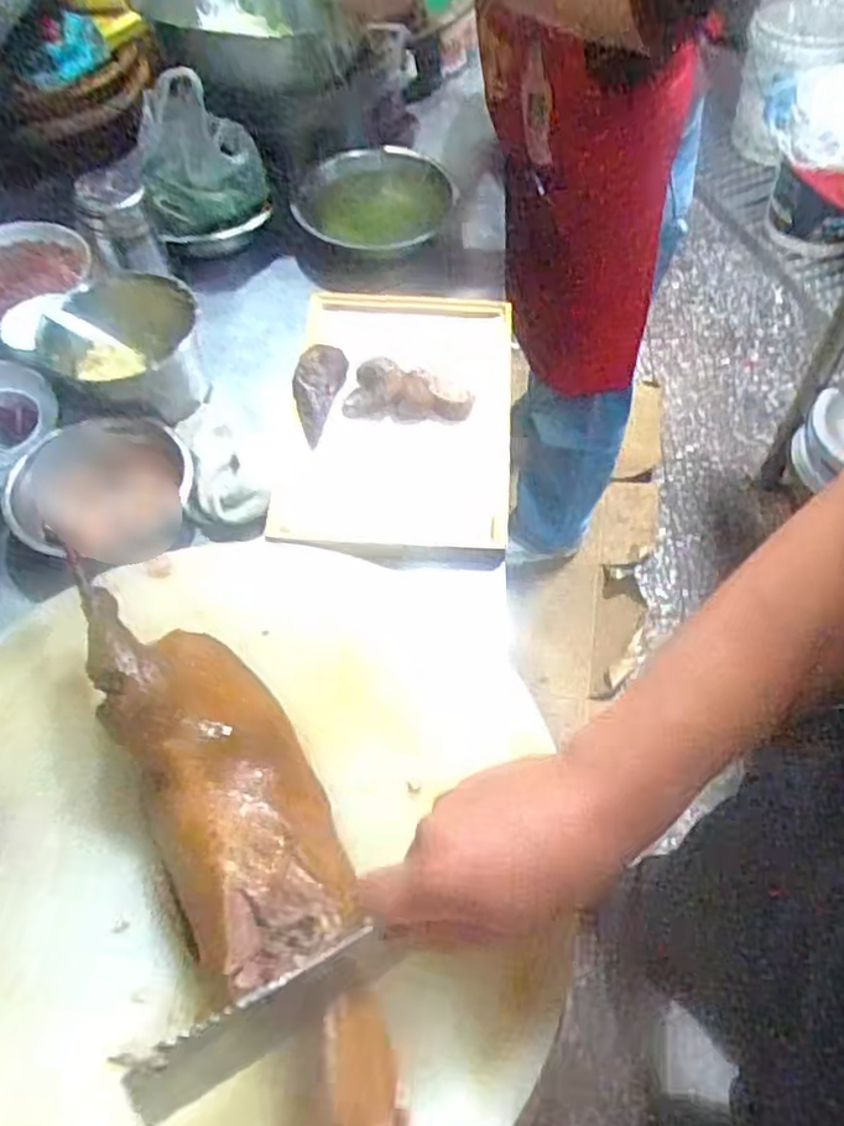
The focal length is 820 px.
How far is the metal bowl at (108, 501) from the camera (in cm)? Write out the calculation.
Endpoints: (1, 494), (189, 494)
Actual span ≈ 18.2 cm
Span in the image = 189 - 1 = 188 px
Depth = focal length * actual span / span in the image = 820 * 18.2 / 188 = 79.4 cm
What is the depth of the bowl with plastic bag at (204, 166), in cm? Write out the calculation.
Endpoints: (185, 66), (185, 246)
Actual span ≈ 21.1 cm
Span in the image = 246 - 66 = 180 px
Depth = focal length * actual span / span in the image = 820 * 21.1 / 180 = 96.1 cm
